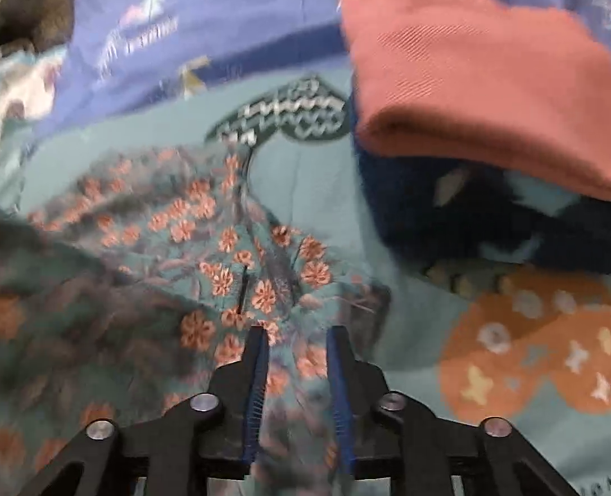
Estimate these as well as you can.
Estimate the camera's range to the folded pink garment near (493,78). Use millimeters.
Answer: 107
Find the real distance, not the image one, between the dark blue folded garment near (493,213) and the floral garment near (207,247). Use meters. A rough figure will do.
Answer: 0.18
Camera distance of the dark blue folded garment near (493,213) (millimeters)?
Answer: 155
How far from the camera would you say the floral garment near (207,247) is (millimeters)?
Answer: 225
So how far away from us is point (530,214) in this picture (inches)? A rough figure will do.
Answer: 6
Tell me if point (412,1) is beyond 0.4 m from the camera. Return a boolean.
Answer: false
